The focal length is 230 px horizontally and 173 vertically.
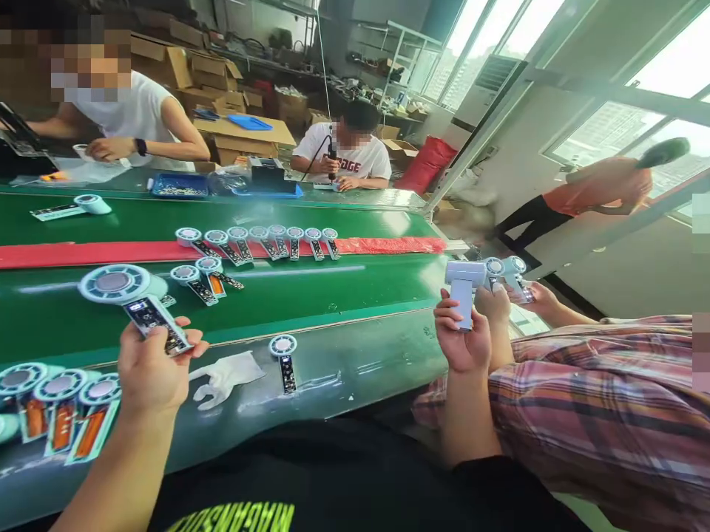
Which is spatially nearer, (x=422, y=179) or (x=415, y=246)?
(x=415, y=246)

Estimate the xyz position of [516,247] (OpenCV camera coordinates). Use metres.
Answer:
(1.748, -0.269, 2.393)

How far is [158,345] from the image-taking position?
268 mm

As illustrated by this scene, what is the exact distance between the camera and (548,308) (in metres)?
0.517

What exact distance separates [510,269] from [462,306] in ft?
1.081

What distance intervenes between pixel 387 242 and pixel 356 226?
94.6 cm

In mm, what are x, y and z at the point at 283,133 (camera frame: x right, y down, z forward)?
(-719, -1782, 2397)

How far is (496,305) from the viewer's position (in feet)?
1.518

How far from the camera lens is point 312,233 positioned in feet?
2.746

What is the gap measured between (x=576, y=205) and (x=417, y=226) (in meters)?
1.575

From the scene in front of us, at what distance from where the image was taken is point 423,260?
969mm

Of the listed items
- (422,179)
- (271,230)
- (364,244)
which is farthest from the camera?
(422,179)

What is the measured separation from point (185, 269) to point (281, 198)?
1.942ft

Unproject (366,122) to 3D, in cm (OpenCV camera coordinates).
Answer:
(5.0, -79.4, 96.1)

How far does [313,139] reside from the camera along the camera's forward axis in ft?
3.771

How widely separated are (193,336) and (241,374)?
0.296 metres

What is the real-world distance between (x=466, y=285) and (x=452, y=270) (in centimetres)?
3.8

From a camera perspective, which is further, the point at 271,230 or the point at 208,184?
the point at 208,184

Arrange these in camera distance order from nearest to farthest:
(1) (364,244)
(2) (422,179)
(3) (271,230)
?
(3) (271,230) < (1) (364,244) < (2) (422,179)

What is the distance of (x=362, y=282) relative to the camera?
2.630 ft

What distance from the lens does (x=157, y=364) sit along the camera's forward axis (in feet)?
0.838

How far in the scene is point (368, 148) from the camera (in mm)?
1172

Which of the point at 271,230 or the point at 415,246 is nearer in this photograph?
the point at 271,230
